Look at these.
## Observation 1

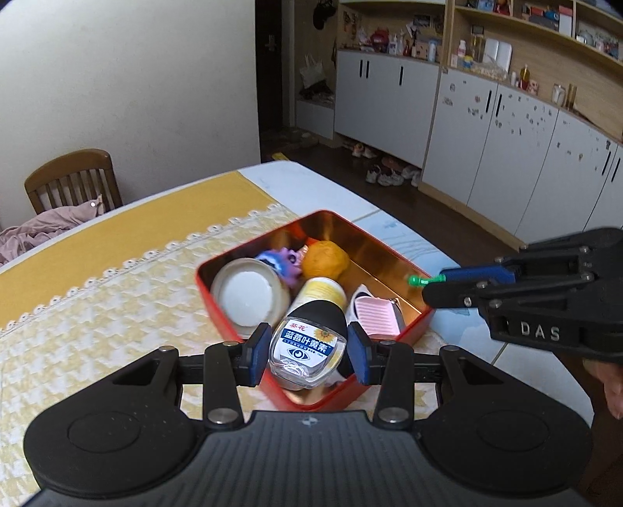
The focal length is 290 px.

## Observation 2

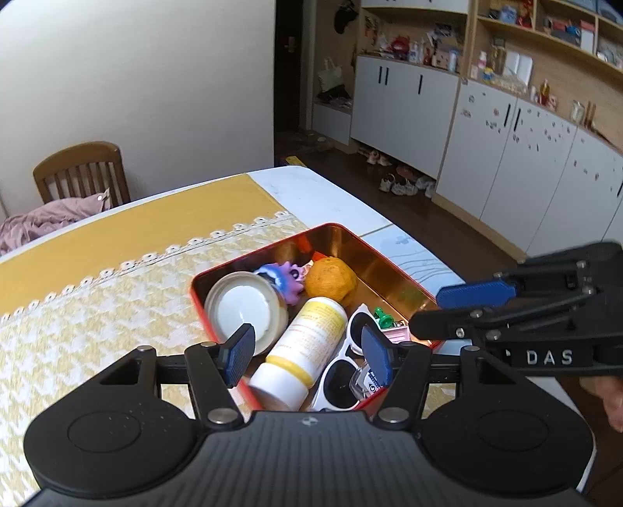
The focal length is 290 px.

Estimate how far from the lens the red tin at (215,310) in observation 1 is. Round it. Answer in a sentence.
The range from the camera to the red tin at (215,310) in observation 1 is 24 cm.

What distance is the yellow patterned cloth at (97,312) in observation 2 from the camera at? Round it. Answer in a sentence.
The depth of the yellow patterned cloth at (97,312) in observation 2 is 29 cm.

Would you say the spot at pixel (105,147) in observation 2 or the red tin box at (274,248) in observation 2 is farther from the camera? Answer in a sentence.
Given the spot at pixel (105,147) in observation 2 and the red tin box at (274,248) in observation 2, the farther one from the lens is the spot at pixel (105,147) in observation 2.

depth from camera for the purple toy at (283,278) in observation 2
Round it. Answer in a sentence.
Seen from the camera, the purple toy at (283,278) in observation 2 lies at a depth of 28 cm.

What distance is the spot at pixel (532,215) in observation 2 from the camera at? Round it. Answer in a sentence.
The range from the camera to the spot at pixel (532,215) in observation 2 is 137 cm.

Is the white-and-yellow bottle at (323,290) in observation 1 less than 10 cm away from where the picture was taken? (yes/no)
no

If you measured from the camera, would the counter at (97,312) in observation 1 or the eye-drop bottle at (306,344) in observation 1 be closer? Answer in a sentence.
Looking at the counter at (97,312) in observation 1 and the eye-drop bottle at (306,344) in observation 1, the camera sits closer to the eye-drop bottle.

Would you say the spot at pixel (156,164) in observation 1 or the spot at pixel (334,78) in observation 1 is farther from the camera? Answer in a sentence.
Between the spot at pixel (156,164) in observation 1 and the spot at pixel (334,78) in observation 1, the object deeper in the scene is the spot at pixel (334,78) in observation 1.

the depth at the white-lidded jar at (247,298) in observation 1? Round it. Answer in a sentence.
Along the camera's viewing axis, the white-lidded jar at (247,298) in observation 1 is 27 cm out.

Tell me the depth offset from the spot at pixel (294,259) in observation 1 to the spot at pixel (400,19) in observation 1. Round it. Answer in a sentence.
The distance from the camera to the spot at pixel (400,19) in observation 1 minus the distance to the spot at pixel (294,259) in observation 1 comes out to 138 cm.

